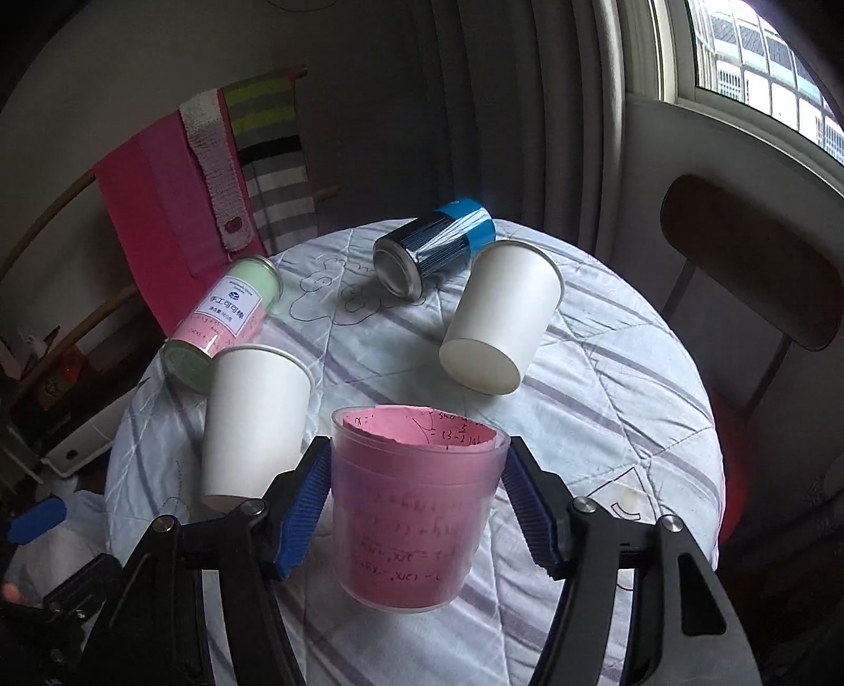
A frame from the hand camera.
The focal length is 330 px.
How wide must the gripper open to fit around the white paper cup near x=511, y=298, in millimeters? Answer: Roughly 55 millimeters.
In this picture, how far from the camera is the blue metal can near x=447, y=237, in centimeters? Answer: Roughly 26.6 centimeters.
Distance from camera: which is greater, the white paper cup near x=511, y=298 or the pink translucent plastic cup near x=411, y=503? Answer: The white paper cup.
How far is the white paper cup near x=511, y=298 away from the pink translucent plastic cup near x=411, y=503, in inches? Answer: Roughly 5.5 inches.
